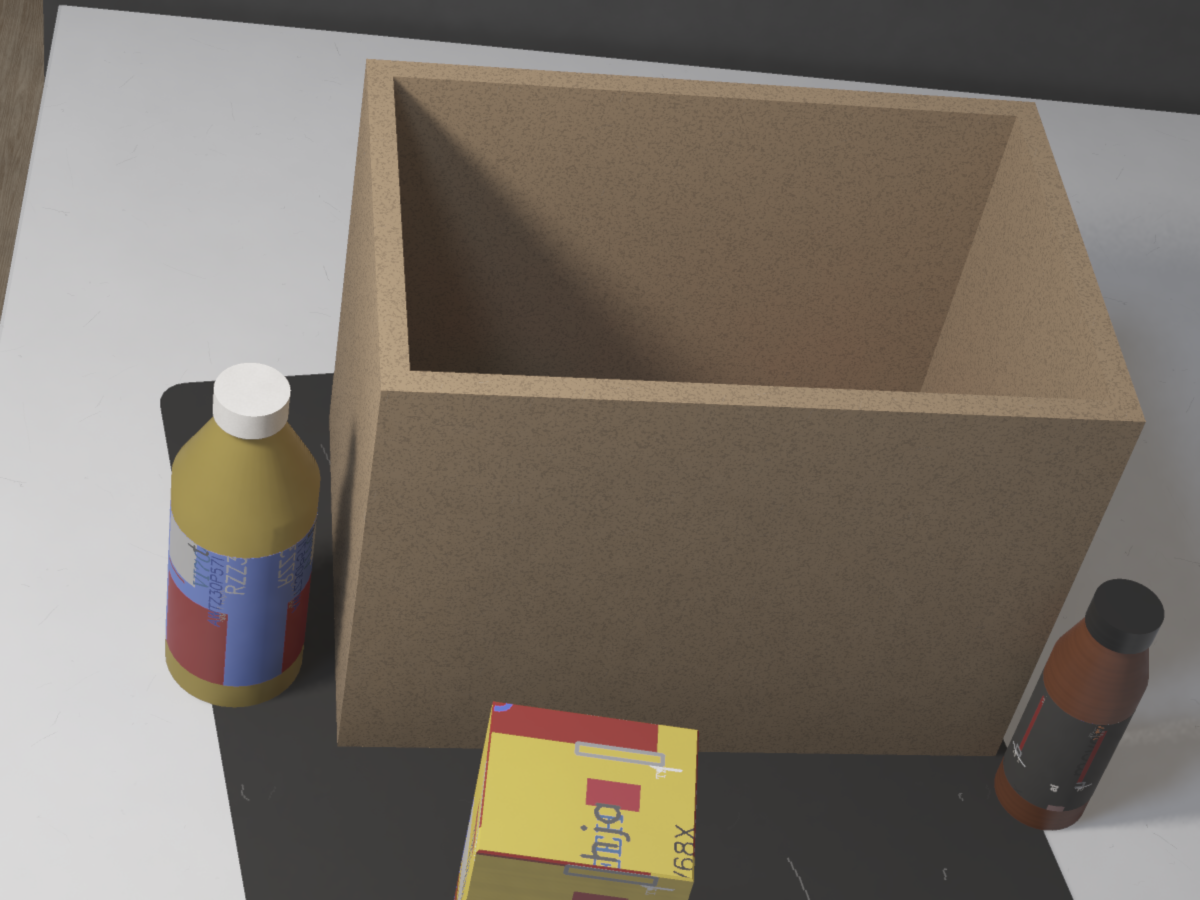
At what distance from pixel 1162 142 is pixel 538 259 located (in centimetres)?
51.3

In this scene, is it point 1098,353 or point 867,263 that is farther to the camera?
point 867,263

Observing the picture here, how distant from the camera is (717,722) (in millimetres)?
1059

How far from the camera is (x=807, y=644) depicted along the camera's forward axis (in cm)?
102.4

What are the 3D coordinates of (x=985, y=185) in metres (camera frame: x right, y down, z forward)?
(0.176, -0.121, 1.097)

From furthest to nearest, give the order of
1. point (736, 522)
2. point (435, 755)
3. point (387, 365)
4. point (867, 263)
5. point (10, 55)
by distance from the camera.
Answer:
point (10, 55), point (867, 263), point (435, 755), point (736, 522), point (387, 365)

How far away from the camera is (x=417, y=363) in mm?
1145

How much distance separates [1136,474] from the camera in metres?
1.243

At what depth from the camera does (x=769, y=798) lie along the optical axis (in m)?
1.062

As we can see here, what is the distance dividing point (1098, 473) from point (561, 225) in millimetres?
276

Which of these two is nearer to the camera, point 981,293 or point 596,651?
point 596,651

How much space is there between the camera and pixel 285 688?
1.062 metres

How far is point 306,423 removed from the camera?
117.6 cm

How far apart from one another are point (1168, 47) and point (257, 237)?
57.0 cm

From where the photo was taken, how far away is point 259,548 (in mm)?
978

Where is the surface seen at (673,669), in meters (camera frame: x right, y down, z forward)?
(0.031, 0.094, 1.028)

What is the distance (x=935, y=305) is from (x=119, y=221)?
1.409ft
